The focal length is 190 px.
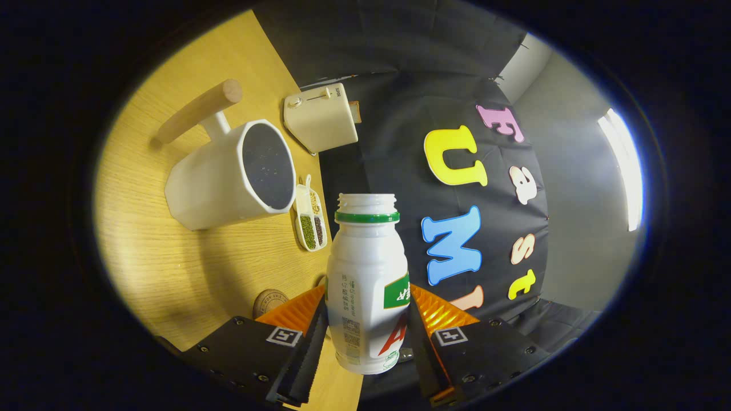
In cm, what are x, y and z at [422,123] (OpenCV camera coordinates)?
(23.5, -44.7, 70.3)

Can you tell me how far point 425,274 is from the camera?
2.361ft

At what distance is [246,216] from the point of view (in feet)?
0.308

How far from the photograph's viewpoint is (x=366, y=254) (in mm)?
96

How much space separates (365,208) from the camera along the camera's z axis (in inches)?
3.90

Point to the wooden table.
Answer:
[172, 274]

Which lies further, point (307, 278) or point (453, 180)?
point (453, 180)

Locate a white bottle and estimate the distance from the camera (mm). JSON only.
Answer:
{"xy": [365, 268], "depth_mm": 94}

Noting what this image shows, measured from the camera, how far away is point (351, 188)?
71.4 centimetres

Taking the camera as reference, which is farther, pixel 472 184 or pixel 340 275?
pixel 472 184

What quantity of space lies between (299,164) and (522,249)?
42.36 inches

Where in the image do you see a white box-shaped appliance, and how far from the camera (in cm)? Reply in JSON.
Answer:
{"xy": [320, 117], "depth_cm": 33.6}

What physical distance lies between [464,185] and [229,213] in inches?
31.44

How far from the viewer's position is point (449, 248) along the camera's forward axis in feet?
2.346

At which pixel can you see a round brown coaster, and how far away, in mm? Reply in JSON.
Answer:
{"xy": [271, 301], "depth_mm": 179}

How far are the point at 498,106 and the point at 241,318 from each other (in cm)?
126.8

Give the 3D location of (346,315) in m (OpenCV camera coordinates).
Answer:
(-0.013, 0.071, 0.096)

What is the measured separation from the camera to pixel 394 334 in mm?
99

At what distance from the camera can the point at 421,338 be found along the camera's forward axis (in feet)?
0.244

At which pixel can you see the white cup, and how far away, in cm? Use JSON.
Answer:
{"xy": [220, 182], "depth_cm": 7.6}

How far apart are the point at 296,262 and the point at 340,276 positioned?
0.755ft

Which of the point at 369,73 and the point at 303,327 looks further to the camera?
the point at 369,73
